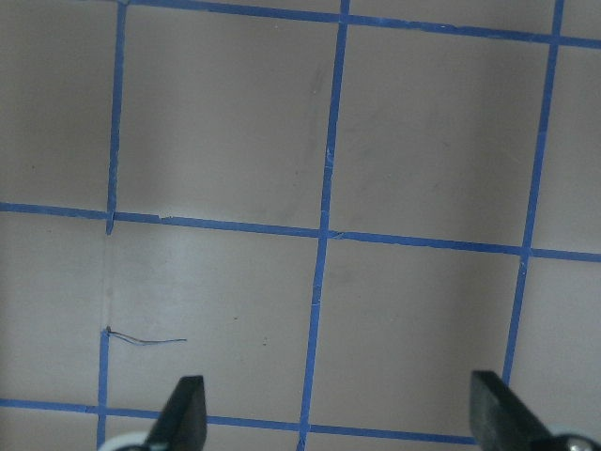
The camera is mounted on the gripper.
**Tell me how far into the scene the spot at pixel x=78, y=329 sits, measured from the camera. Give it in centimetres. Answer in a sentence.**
Relative to the camera, the spot at pixel x=78, y=329 sits at a depth of 51.9 centimetres.

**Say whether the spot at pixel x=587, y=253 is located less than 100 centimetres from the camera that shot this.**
Yes.

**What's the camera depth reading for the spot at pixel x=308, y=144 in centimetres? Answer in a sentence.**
The spot at pixel x=308, y=144 appears at a camera distance of 49.6 centimetres.

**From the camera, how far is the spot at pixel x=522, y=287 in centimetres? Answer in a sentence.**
The camera sees the spot at pixel x=522, y=287 at a depth of 51.8 centimetres.

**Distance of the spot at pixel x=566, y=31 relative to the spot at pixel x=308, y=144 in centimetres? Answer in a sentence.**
A straight line from the spot at pixel x=308, y=144 to the spot at pixel x=566, y=31 would be 31.3 centimetres long.

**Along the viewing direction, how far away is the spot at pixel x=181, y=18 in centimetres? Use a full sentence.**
The distance from the camera to the spot at pixel x=181, y=18 comes out to 47.8 centimetres.

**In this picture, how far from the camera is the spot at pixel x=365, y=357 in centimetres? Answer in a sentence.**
As far as I can tell, the spot at pixel x=365, y=357 is 52.8 centimetres from the camera.

